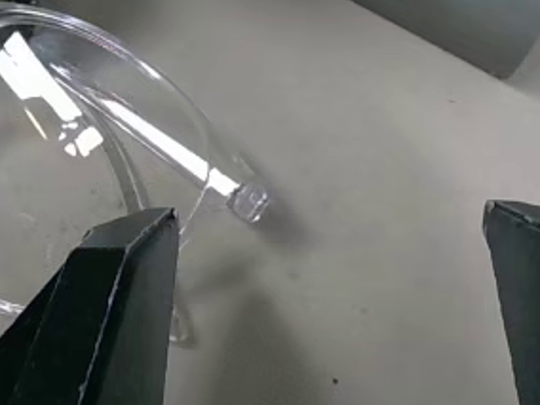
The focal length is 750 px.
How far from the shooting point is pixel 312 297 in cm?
13.4

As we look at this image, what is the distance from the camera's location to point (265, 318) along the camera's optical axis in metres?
0.130

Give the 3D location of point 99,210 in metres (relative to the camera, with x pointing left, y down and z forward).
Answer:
(0.031, 0.001, 0.134)

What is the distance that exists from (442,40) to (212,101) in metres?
0.054

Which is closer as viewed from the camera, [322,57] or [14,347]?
[14,347]

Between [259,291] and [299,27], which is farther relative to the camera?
[299,27]

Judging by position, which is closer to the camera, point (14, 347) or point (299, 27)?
point (14, 347)

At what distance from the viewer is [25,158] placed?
13.6 cm

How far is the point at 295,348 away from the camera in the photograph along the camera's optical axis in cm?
12.9

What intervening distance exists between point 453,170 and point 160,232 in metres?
0.073

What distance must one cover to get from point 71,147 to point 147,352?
0.060 meters

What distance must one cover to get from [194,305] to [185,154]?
0.100ft

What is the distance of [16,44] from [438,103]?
88mm

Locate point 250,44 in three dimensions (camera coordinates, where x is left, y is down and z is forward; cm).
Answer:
(0.4, -3.4, 15.9)

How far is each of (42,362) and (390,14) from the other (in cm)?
12.1

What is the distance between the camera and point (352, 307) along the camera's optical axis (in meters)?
0.135

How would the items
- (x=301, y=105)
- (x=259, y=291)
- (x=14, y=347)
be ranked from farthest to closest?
(x=301, y=105), (x=259, y=291), (x=14, y=347)

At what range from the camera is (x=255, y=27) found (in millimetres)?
162

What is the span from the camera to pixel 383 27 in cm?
17.0

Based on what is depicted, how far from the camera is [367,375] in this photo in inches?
5.08

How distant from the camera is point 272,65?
0.519ft

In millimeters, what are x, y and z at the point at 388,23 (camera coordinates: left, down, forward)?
(-27, -41, 171)

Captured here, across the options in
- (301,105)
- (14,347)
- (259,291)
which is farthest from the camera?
(301,105)
